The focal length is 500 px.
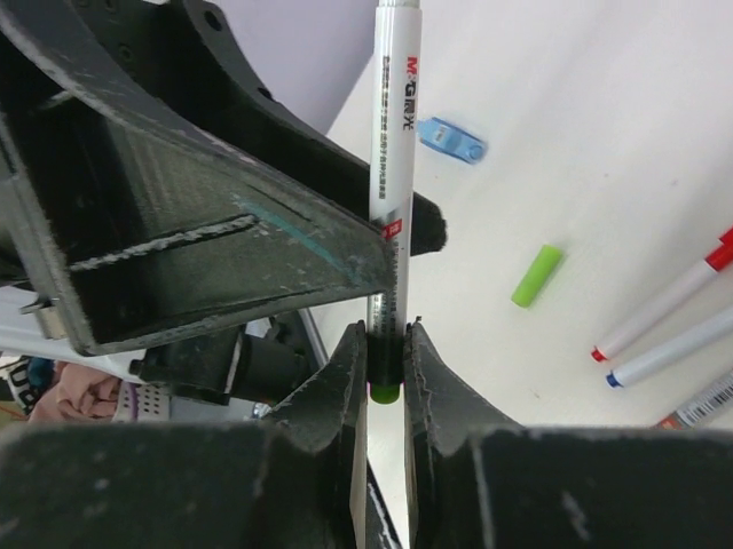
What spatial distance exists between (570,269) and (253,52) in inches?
20.26

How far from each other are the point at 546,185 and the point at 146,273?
0.267m

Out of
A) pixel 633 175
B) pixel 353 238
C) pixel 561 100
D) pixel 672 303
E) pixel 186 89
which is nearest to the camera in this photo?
pixel 353 238

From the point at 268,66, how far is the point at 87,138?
1.865 feet

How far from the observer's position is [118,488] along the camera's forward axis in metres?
0.033

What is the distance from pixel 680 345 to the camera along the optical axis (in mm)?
218

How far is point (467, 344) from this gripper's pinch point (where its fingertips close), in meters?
0.202

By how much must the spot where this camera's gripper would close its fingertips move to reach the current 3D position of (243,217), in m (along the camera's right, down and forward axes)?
(-0.036, -0.031, -0.029)

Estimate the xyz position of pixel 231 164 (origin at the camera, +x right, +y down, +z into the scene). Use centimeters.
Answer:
(-3.1, -2.5, 11.5)

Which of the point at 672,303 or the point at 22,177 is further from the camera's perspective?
the point at 672,303

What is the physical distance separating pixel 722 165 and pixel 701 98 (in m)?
0.045

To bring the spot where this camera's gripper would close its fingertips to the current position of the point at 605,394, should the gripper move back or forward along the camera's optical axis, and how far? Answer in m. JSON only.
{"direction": "forward", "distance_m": 0.098}

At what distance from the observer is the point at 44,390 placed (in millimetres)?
783

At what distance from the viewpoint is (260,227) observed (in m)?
0.119

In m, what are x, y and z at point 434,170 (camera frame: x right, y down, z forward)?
(0.061, -0.092, 0.439)

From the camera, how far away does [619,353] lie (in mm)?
248

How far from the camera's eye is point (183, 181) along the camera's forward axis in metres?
0.123

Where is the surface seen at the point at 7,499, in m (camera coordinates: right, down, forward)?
(-0.024, 0.015, 0.034)

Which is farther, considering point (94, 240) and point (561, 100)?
point (561, 100)

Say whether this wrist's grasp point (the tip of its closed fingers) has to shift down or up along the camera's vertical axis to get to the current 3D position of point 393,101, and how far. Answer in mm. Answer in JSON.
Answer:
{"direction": "up", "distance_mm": 55}

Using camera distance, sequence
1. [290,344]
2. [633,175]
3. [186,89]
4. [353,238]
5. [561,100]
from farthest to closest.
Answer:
[290,344], [561,100], [633,175], [186,89], [353,238]

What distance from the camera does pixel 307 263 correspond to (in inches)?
4.65

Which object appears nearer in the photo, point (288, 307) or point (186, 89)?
point (288, 307)

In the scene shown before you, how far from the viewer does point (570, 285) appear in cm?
28.5

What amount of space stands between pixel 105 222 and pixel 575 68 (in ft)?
1.064

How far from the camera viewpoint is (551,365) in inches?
10.97

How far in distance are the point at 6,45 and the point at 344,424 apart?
0.394 feet
